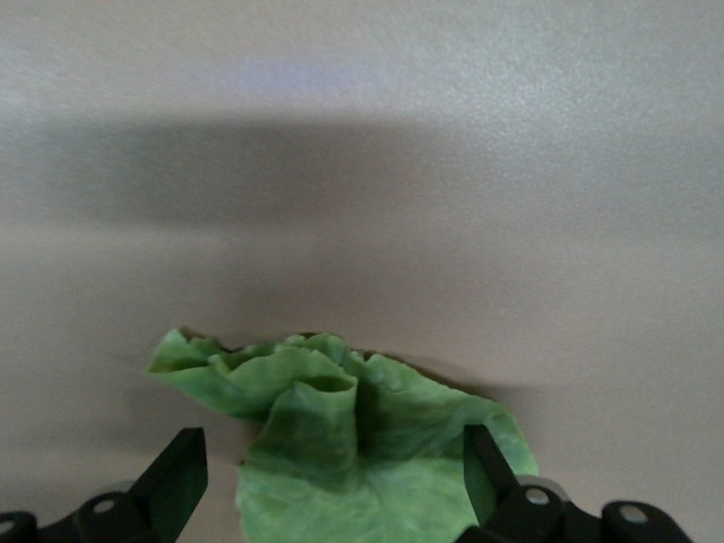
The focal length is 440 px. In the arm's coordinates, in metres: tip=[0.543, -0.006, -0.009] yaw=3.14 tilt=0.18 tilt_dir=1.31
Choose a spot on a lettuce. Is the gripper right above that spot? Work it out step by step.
Lettuce: pixel (351, 454)
Where the gripper would land: (335, 432)
Offset right in the picture ≈ 0.007 m
Offset up in the picture ≈ 0.003 m
Picture right, in the arm's axes = (cos(yaw), sin(yaw)) = (cos(3.14), sin(3.14)) = (-1.000, 0.002)
Picture up, in the arm's axes = (-sin(yaw), cos(yaw)) = (-0.002, -1.000)
Move = offset right * picture right + offset up * picture up = 0.007 * (-1.000, 0.002) + 0.003 * (-0.002, -1.000) = (-0.007, -0.003) m
Goal = tip + move = (0.543, -0.006) + (-0.007, -0.003) = (0.536, -0.009) m
Distance to move = sqrt((-0.007)^2 + (-0.003)^2) = 0.008 m
Lined up (within 0.02 m)? 0.008 < 0.02, so yes
